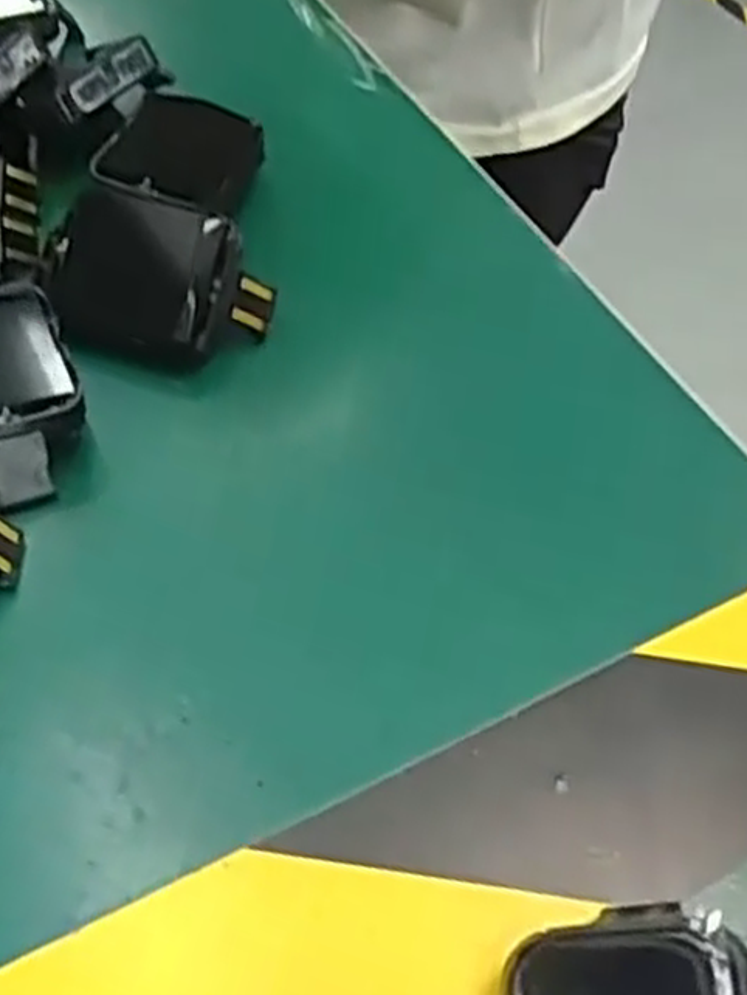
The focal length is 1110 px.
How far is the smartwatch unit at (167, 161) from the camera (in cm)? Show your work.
Edges: (107, 140), (253, 183)
Actual size: about 3.7 cm
Apparent size = sqrt((253 - 107)^2 + (183 - 140)^2) = 152 px
Distance from the camera = focal length * actual size / apparent size = 1110 * 3.7 / 152 = 27.0 cm
